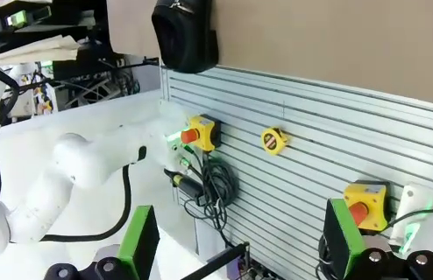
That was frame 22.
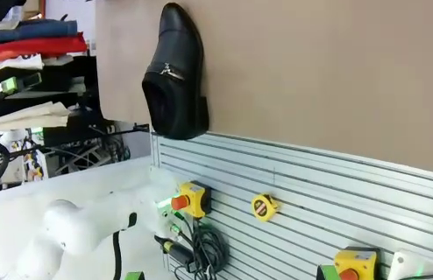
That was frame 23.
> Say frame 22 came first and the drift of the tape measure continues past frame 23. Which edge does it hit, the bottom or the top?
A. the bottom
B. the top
A
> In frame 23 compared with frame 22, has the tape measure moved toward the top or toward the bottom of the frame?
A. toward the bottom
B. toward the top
A
